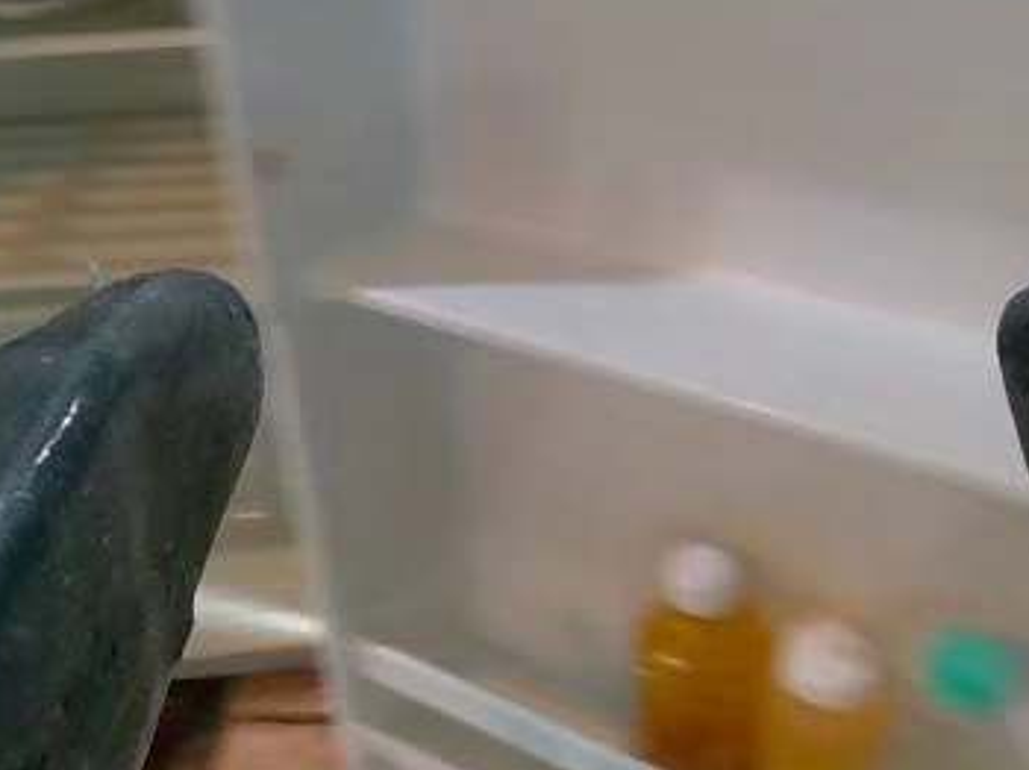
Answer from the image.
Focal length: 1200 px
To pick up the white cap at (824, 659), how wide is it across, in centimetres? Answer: Maybe 4.4 centimetres.
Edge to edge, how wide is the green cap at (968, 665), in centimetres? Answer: I'd put it at 3.6 centimetres.
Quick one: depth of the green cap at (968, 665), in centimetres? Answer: It's 46.8 centimetres away.
